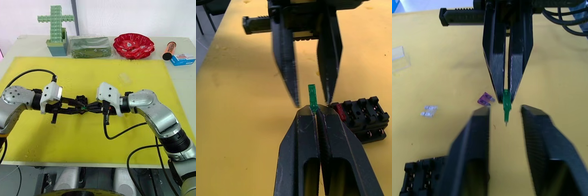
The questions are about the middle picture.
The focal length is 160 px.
Query: What's the distance from my viewpoint to the spot at x=345, y=110?
Result: In this image, the depth of the spot at x=345, y=110 is roughly 17.3 centimetres.
Query: what is distance of the spot at x=375, y=112 to the camera
Result: Looking through the camera, the spot at x=375, y=112 is about 17.1 centimetres away.
Query: How far away does the spot at x=375, y=138 sit from the point where this was shot?
Result: From where the picture was taken, the spot at x=375, y=138 is about 17.4 centimetres away.
Query: 4.1 centimetres: is the spot at x=324, y=117 farther than that from the camera? Reply YES or NO.
Result: YES
Query: How far does the camera sit from the spot at x=360, y=152?
Result: The spot at x=360, y=152 has a depth from the camera of 6.3 centimetres.
Query: does the spot at x=353, y=139 sit closer to the lens than the spot at x=320, y=32 does
Reply YES or NO.
Result: YES
Query: how far is it the spot at x=375, y=112 to the spot at x=345, y=110
Result: The Euclidean distance from the spot at x=375, y=112 to the spot at x=345, y=110 measures 3.3 centimetres.
Query: Compute the norm of the vector from the spot at x=375, y=138 to the spot at x=353, y=139.
Result: As the crow flies, the spot at x=375, y=138 to the spot at x=353, y=139 is 12.7 centimetres.
